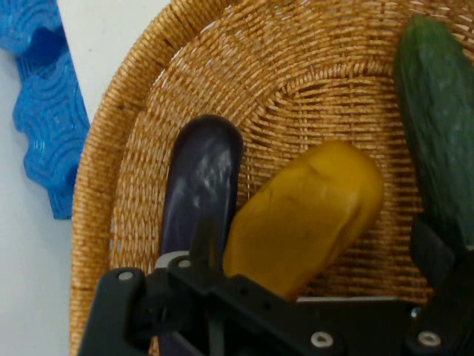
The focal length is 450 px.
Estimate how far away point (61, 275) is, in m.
0.48
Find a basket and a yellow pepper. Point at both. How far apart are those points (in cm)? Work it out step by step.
Basket: at (297, 72), depth ≈ 26.0 cm
Yellow pepper: at (306, 215), depth ≈ 20.0 cm
Difference in the image plane ≈ 7.8 cm
Depth difference = 26.0 − 20.0 = 6.0 cm
Total distance = √(difference in the image plane² + depth difference²) = √(7.8² + 6.0²) = 9.8 cm
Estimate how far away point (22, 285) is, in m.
0.45
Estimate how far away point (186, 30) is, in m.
0.23
